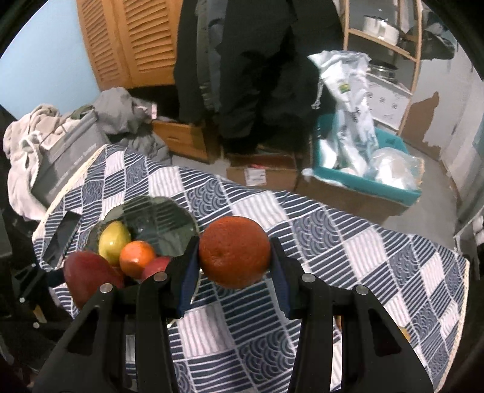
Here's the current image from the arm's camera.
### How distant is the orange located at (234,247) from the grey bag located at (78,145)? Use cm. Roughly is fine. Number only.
62

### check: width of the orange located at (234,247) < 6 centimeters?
yep

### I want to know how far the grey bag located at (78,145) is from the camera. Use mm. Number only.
420

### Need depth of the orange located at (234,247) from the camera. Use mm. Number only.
94

